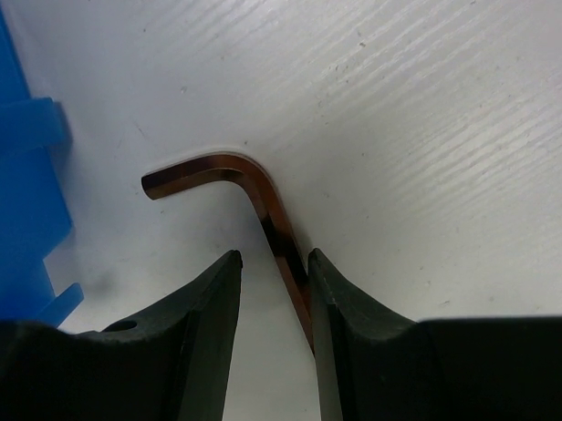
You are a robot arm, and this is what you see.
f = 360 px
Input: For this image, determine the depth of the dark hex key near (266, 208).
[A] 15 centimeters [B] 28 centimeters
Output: A
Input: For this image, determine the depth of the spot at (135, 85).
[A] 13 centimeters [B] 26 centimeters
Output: A
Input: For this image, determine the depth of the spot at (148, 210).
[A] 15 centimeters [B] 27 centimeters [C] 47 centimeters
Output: A
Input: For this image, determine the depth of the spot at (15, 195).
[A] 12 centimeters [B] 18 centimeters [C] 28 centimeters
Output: A
